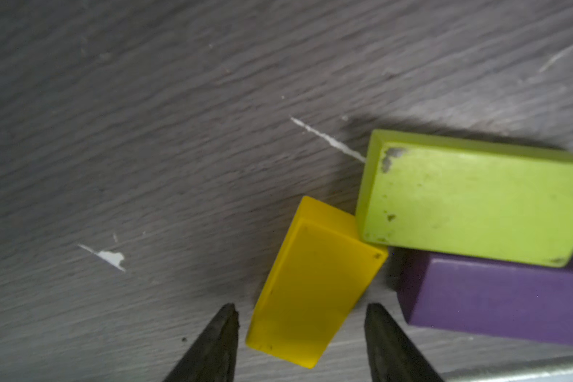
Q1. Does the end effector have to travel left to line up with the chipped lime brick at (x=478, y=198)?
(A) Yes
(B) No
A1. B

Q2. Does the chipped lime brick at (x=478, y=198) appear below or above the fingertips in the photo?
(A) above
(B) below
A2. A

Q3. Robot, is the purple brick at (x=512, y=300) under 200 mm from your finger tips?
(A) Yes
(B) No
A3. A

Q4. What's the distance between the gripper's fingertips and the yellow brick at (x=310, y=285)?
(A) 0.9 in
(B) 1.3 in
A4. A

